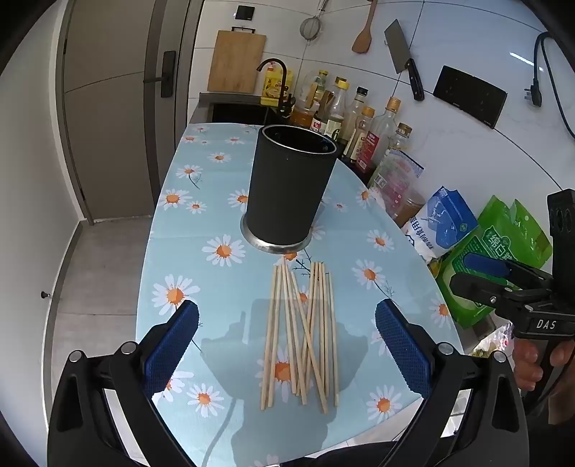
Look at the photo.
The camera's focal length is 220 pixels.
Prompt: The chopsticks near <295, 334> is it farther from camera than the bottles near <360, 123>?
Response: No

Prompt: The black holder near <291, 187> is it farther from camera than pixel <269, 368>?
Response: Yes

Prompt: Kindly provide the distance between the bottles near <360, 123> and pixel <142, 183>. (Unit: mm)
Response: Around 1388 mm.

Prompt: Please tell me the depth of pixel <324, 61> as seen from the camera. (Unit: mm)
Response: Close to 748 mm.

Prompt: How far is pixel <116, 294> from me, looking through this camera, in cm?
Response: About 99.3 cm.

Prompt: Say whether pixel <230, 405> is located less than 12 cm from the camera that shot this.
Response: No

